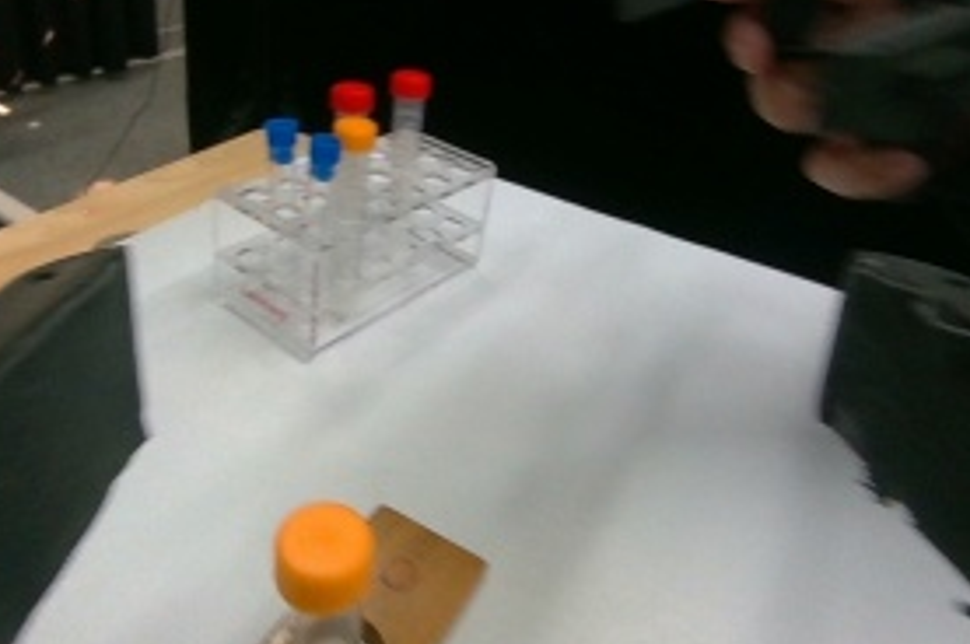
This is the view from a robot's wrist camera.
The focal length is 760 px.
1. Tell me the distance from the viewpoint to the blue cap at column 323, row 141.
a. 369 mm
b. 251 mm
a.
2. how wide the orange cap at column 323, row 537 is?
19 mm
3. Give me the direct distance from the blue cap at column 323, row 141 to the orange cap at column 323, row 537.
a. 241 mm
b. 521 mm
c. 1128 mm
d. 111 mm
a.
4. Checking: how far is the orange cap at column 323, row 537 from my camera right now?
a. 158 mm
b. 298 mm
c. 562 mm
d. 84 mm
a.
